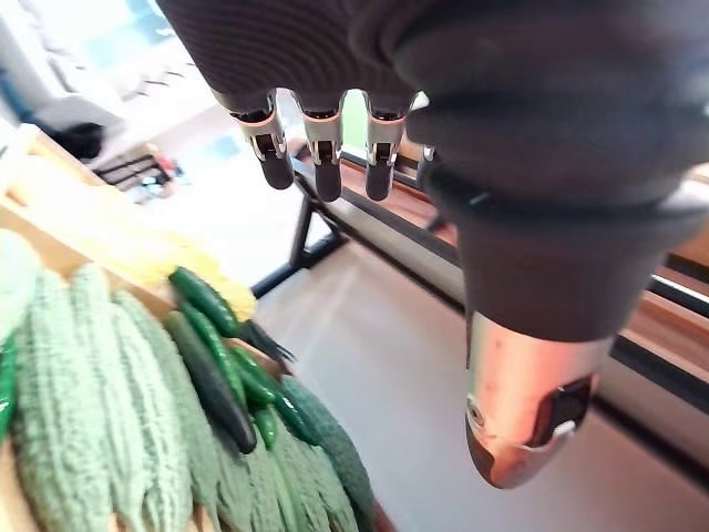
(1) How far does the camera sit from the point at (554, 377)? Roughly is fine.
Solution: Approximately 77 millimeters
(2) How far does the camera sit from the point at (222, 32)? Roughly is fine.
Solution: Approximately 68 millimeters
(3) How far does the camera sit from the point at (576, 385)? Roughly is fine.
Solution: Approximately 78 millimeters
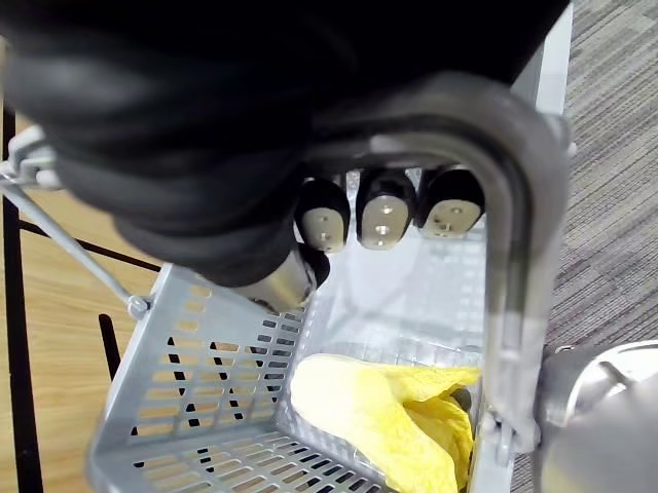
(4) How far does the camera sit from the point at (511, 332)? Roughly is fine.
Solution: Approximately 75 millimeters
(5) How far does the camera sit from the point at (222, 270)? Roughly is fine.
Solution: Approximately 73 millimeters
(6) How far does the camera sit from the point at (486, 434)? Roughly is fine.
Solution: Approximately 123 millimeters
